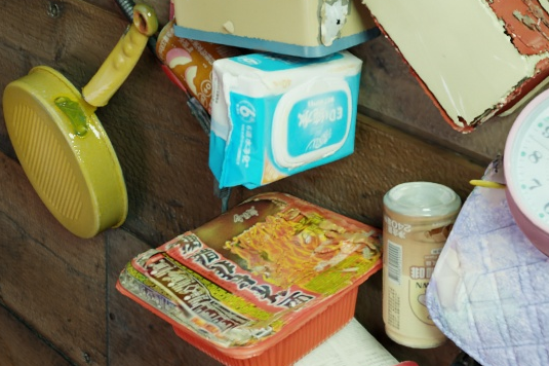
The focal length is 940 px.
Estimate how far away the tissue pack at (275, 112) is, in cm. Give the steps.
Endpoints: (210, 122), (356, 121)
True span: about 11.3 cm
Span in pixels = sqrt((356 - 210)^2 + (122 - 121)^2) = 146 px
Depth = focal length * true span / span in pixels = 940 * 11.3 / 146 = 72.8 cm
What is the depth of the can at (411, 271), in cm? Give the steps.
Endpoints: (421, 181), (421, 349)
True span: about 12.8 cm
Span in pixels = 349 - 181 = 168 px
Depth = focal length * true span / span in pixels = 940 * 12.8 / 168 = 71.6 cm
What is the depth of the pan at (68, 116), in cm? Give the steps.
Endpoints: (137, 4), (99, 233)
True span: about 24.0 cm
Span in pixels = sqrt((137 - 99)^2 + (233 - 4)^2) = 232 px
Depth = focal length * true span / span in pixels = 940 * 24.0 / 232 = 97.2 cm
